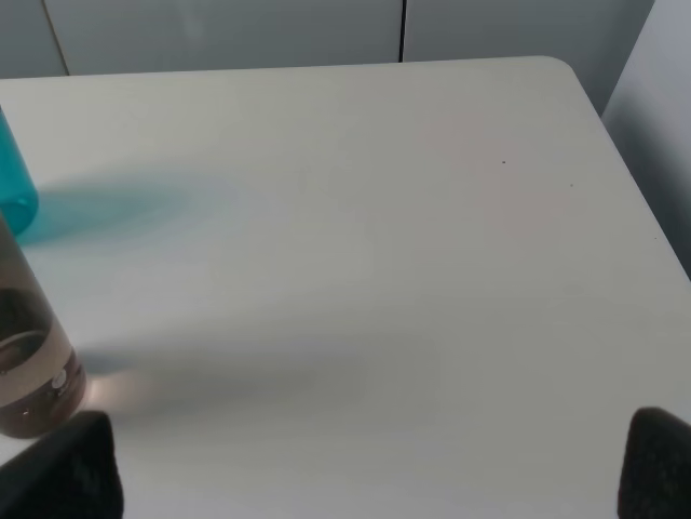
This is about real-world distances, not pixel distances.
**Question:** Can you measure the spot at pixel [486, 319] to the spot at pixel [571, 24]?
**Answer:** about 18 in

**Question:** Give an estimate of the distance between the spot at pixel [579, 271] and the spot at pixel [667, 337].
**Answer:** about 3 in

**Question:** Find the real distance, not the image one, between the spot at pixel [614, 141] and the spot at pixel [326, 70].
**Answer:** about 14 in

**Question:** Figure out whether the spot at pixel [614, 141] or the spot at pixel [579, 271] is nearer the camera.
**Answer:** the spot at pixel [579, 271]

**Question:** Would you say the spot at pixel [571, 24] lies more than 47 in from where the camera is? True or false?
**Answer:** false

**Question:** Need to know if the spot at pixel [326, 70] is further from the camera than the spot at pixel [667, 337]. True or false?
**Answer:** true

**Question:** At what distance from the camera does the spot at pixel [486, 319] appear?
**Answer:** about 18 in

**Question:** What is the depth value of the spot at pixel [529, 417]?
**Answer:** about 16 in

